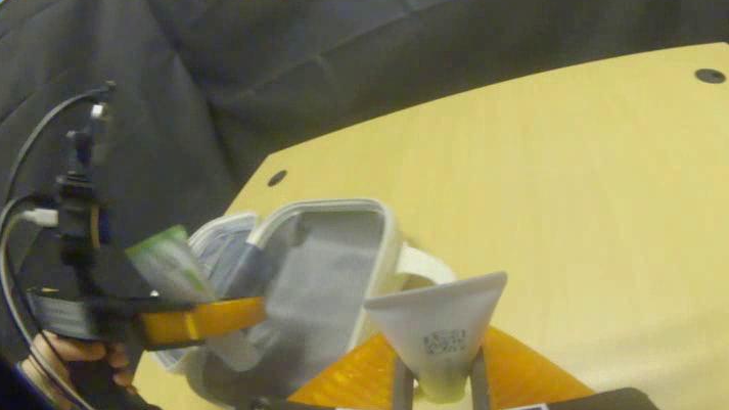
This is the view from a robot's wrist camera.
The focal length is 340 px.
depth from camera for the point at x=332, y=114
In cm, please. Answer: Around 90.2 centimeters.
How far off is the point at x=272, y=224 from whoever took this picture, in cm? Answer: 40.8 centimeters, roughly.
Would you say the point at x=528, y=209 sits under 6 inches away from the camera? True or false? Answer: false
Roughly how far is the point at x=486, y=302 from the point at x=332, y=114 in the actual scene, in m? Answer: roughly 0.883 meters
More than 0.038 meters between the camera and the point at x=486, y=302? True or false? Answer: true
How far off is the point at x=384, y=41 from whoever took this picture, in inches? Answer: Approximately 27.1 inches.
